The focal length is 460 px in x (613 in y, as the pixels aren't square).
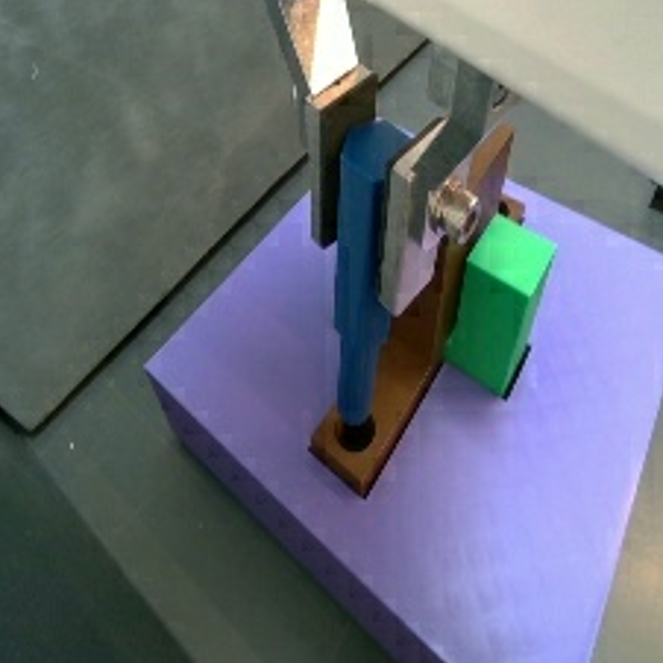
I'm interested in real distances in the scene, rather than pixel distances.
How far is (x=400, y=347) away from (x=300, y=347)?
0.180ft

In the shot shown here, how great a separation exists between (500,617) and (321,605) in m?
0.10

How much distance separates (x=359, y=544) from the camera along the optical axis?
19.7 centimetres

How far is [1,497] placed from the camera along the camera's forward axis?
212 millimetres

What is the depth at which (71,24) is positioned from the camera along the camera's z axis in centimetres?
32.5

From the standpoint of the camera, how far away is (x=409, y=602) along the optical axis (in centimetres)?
18.3

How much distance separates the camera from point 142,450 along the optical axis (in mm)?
289

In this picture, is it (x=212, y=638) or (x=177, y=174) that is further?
(x=177, y=174)

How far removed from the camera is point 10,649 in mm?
136

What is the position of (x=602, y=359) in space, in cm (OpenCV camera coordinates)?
(14.3, 1.1, 23.8)

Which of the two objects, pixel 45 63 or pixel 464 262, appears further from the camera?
pixel 45 63

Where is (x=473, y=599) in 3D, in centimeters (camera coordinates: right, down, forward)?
(5.8, 8.2, 18.2)

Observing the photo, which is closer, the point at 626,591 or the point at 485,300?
the point at 485,300

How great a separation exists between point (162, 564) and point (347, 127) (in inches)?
8.19

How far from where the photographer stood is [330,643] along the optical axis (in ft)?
0.74

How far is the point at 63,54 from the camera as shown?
1.052 feet

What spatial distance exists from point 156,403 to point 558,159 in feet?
1.24

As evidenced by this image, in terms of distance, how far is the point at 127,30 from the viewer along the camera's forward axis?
0.35 meters

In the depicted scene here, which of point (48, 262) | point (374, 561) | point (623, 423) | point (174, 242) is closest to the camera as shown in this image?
point (374, 561)

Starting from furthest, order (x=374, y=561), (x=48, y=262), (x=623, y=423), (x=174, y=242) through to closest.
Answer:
1. (x=174, y=242)
2. (x=48, y=262)
3. (x=623, y=423)
4. (x=374, y=561)

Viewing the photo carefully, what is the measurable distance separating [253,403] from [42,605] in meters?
0.11

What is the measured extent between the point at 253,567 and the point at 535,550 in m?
0.14

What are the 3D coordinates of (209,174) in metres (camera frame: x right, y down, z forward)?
(-0.098, -0.095, 0.375)
